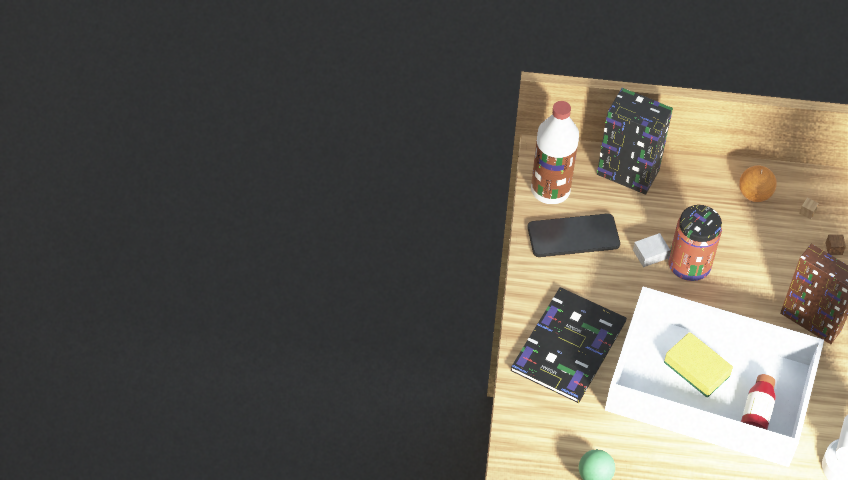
Is it the case that the spot at [423, 418] is closer to the camera than the sponge seen at [698, 364]? (Y/N)
N

what is distance between the block seen at [809, 208] and the sponge seen at [698, 364]
In meters, please.
In the real scene, the block seen at [809, 208] and the sponge seen at [698, 364] are separated by 0.39m, point to point.

Which is more close to camera, the spot at [629, 433] or the spot at [476, 222]?
When the spot at [629, 433] and the spot at [476, 222] are compared by distance to the camera, the closer is the spot at [629, 433].

What's the distance to the box seen at [818, 294] from the camera position in meters?
In camera coordinates, the box seen at [818, 294] has a depth of 2.79m.

Where along the depth axis is the block seen at [809, 208], counting from the camera in meters?
The distance from the camera to the block seen at [809, 208] is 2.99m.

